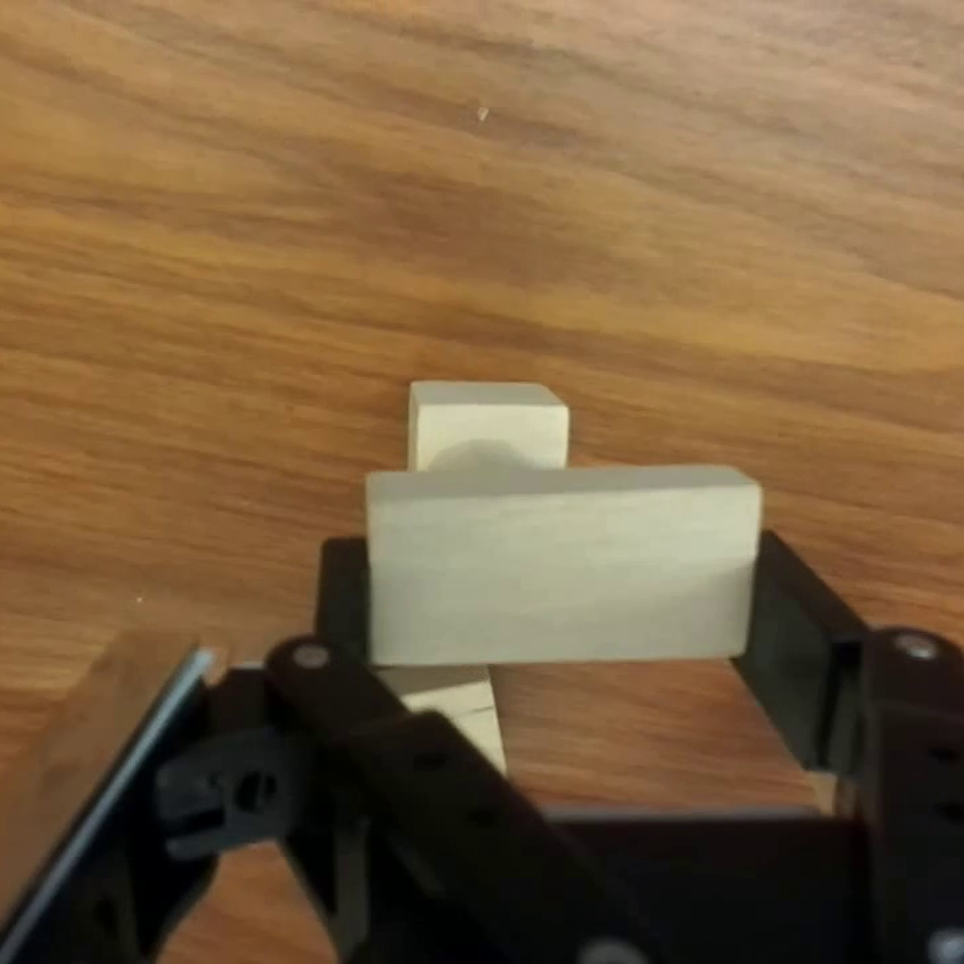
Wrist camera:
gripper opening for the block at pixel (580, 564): 3 centimetres
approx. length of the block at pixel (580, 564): 6 centimetres
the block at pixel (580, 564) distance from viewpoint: 15 centimetres
